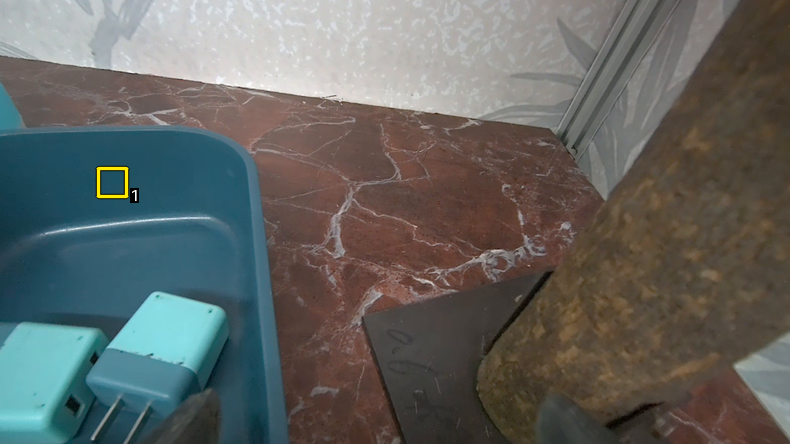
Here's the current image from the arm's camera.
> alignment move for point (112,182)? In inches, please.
6.5 left, 0.4 up
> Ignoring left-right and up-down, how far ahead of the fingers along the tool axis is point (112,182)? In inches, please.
5.3
